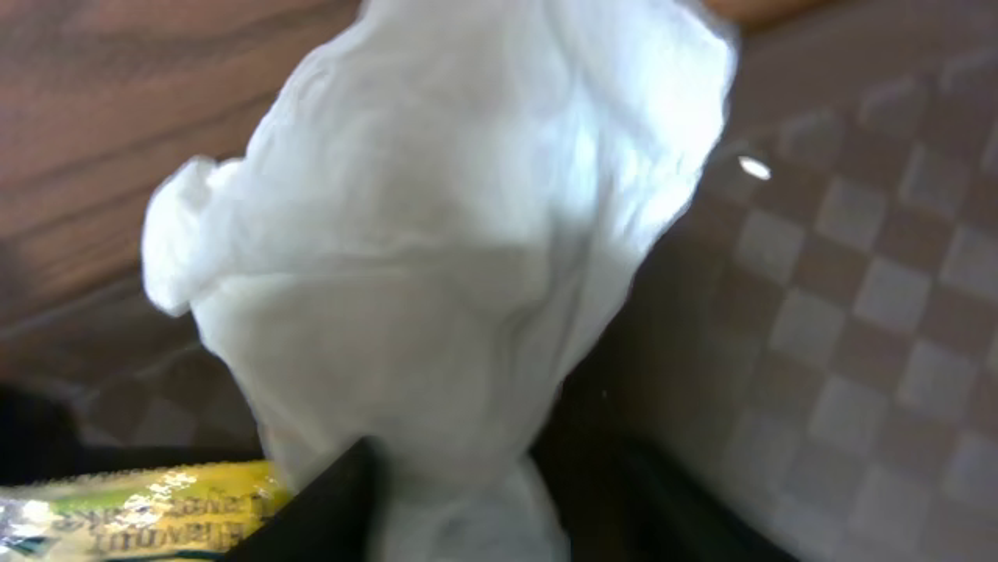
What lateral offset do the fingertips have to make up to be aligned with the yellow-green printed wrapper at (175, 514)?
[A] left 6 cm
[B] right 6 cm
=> A
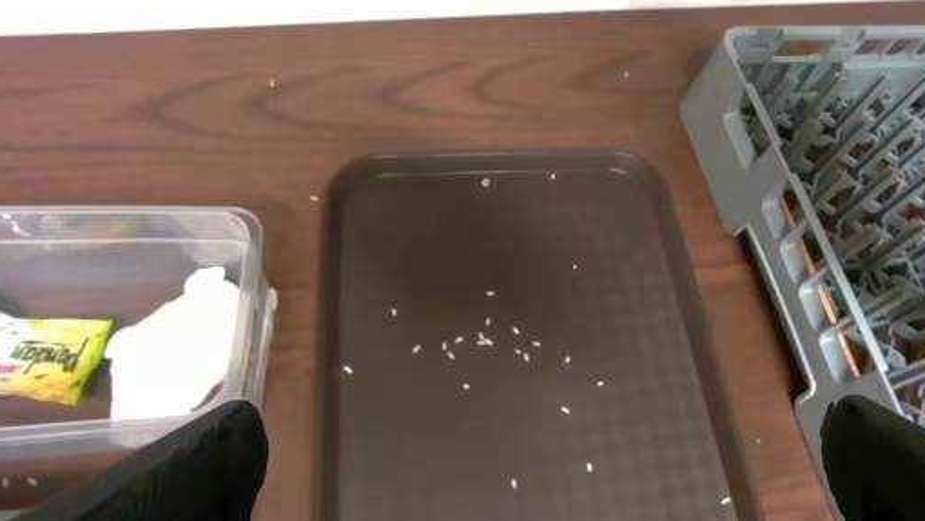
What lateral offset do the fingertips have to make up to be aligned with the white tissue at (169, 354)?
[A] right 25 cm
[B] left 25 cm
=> B
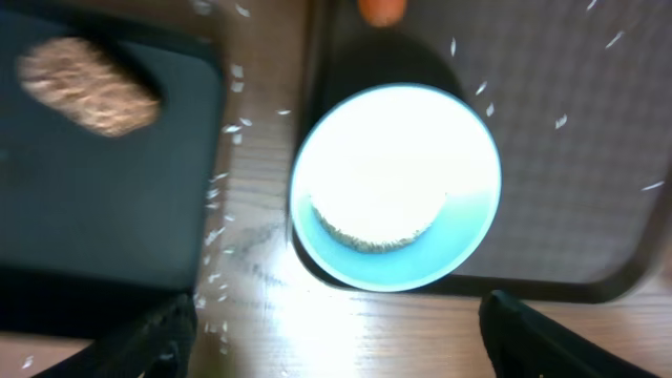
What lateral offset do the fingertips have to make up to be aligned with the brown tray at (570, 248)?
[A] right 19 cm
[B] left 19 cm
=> A
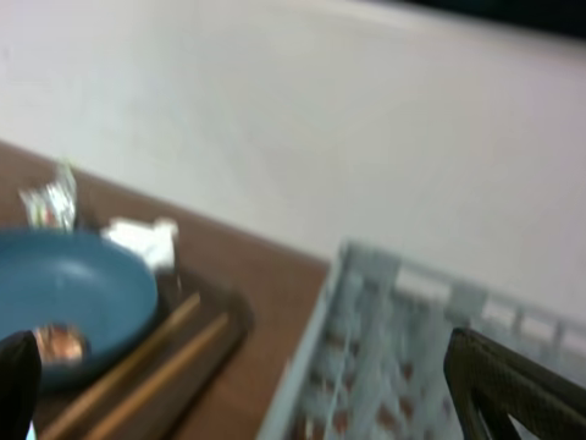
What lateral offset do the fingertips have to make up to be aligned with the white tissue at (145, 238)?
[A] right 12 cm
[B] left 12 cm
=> B
